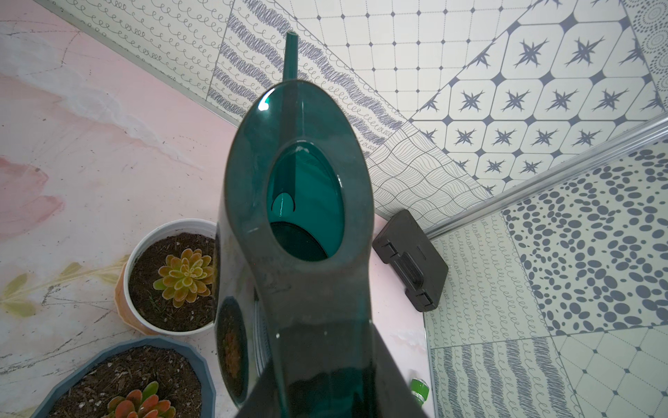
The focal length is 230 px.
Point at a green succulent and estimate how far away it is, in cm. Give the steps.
Position in the image: (186, 275)
Edges: (176, 257), (193, 302)
Apparent size = √((193 − 176)² + (302 − 257)²) = 48 px
Physical size ≈ 5.5 cm
Depth = focal length × physical size ÷ apparent size = 230 × 5.5 ÷ 48 = 26.4 cm
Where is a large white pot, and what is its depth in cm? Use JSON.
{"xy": [200, 227], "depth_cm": 32.2}
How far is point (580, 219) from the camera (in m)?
0.542
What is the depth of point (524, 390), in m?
0.500
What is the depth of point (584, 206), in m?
0.544
